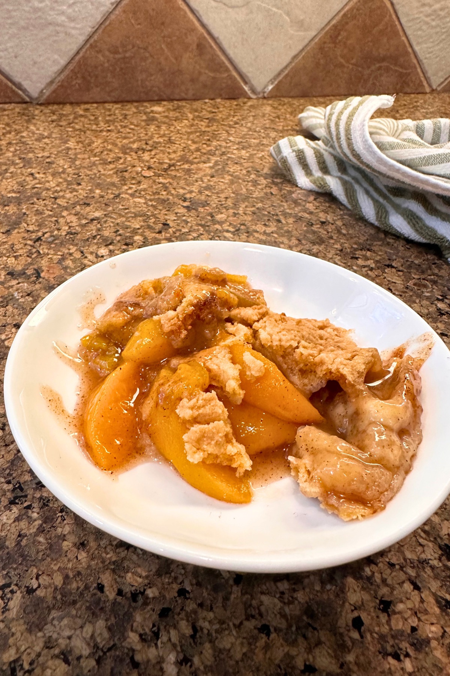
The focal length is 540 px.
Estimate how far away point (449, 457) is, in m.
0.177
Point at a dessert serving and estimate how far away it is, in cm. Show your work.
Pixel: (247, 395)
Endpoints: (80, 349), (419, 441)
Span in the image = √((419 − 80)² + (441 − 349)²) = 351 px
Actual span ≈ 13.2 cm
Depth = focal length × actual span / span in the image = 540 × 13.2 / 351 = 20.3 cm
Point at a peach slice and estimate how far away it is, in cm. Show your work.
Pixel: (176, 429)
Endpoints: (158, 375), (221, 500)
Span in the image = √((221 − 158)² + (500 − 375)²) = 140 px
Actual span ≈ 4.9 cm
Depth = focal length × actual span / span in the image = 540 × 4.9 / 140 = 18.9 cm
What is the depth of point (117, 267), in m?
0.248
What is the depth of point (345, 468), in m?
0.180
